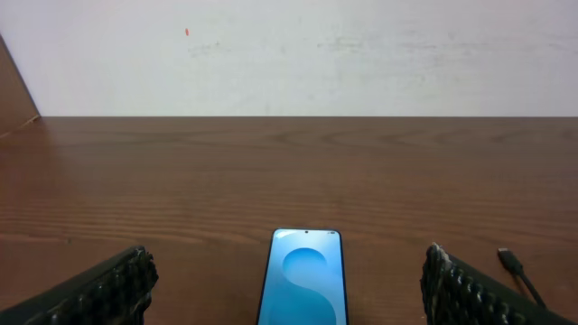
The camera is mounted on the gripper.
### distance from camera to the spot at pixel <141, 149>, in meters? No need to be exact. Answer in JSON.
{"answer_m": 0.50}

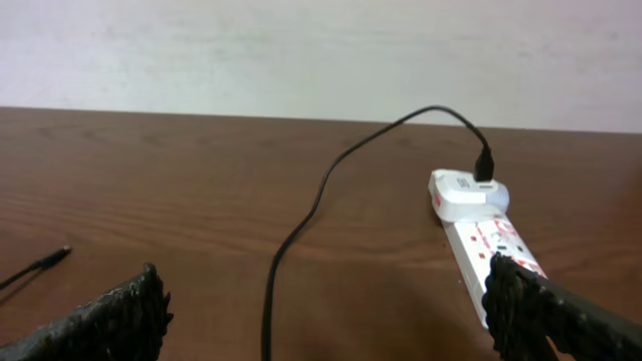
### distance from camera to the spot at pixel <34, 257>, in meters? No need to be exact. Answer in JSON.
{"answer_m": 0.32}

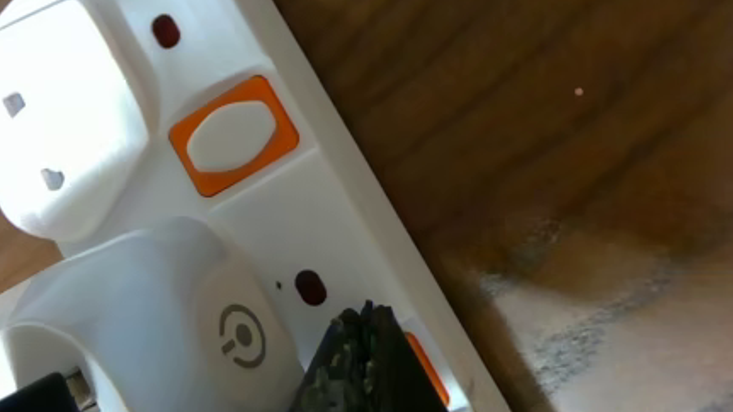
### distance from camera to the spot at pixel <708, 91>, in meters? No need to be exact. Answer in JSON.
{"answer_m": 0.10}

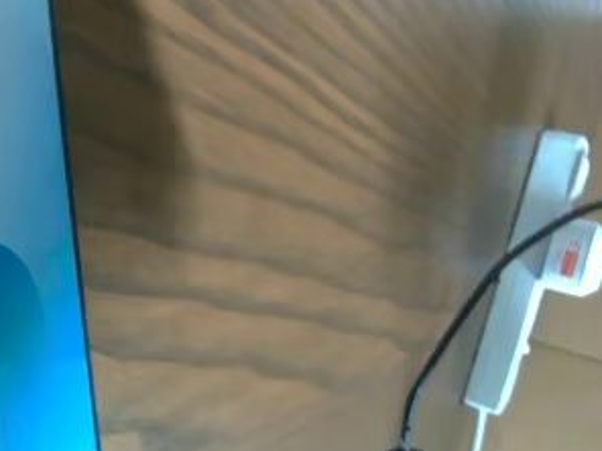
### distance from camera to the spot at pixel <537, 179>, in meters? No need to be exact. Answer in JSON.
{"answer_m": 0.50}

